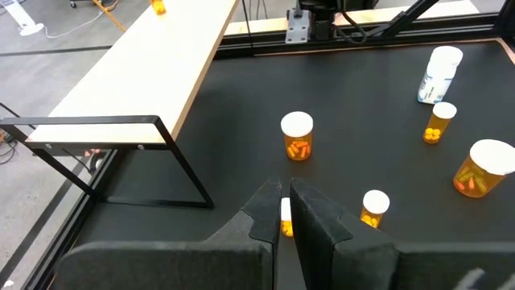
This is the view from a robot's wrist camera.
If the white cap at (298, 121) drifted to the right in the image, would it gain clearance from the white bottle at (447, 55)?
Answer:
no
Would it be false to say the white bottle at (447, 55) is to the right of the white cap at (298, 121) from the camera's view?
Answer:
no
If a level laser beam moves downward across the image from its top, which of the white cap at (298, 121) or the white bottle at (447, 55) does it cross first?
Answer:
the white bottle
